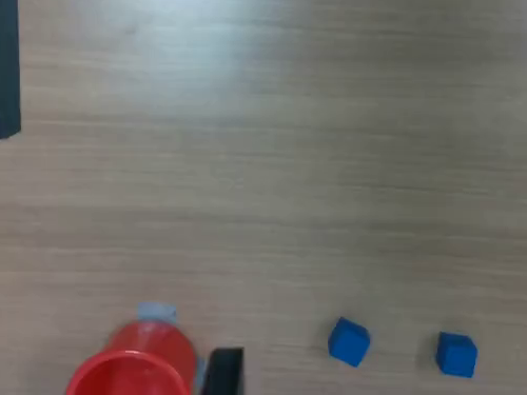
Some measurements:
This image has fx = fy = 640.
Would you say the dark blue cube near x=349, y=339 is wider than 0.5 inches?
(1) No
(2) Yes
2
Give me the range from the camera to the dark blue cube near x=349, y=339.
(1) 21 inches
(2) 45 inches
1
Let me check the distance from the red bin near x=148, y=358 to the dark blue cube near x=349, y=339.
(1) 3 inches
(2) 23 inches
(3) 6 inches
(4) 12 inches
3
Work out how far the red bin near x=148, y=358 is from the camera's viewpoint.
(1) 13 inches
(2) 19 inches
2
